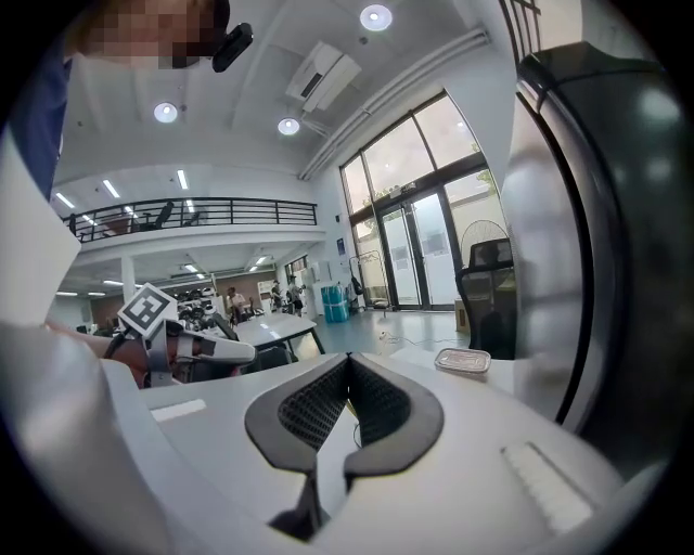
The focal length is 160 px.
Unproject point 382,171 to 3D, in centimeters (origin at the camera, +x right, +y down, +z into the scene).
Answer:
(80.5, -250.7, 359.5)

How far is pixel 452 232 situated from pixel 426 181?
45.12 inches

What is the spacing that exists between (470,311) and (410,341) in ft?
5.009

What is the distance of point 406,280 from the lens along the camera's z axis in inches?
139.72

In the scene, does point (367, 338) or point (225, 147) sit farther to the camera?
point (225, 147)

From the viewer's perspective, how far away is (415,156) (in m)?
2.881

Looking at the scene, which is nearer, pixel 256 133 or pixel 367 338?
pixel 367 338

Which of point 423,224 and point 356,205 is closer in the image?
point 423,224

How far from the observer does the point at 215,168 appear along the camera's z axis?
3.417m

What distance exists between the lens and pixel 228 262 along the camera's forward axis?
5.717m

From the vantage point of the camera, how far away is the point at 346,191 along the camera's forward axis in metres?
4.571

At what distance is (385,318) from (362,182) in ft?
11.626

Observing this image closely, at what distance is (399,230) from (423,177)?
48.31 inches

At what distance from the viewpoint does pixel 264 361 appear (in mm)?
1158

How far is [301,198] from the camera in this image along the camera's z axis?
4944mm

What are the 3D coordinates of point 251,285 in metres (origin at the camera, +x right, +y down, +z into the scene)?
(-4.467, 0.528, 6.790)

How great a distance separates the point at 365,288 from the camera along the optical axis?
176.20 inches
